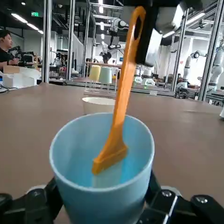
Pointing the TCP at the brush located at [121, 97] means moving it in the image up.
With the gripper as reference, the brush located at [121, 97] sits to the right.
The blue cup located at [102, 201] lies roughly 6.6 centimeters from the fingertips.
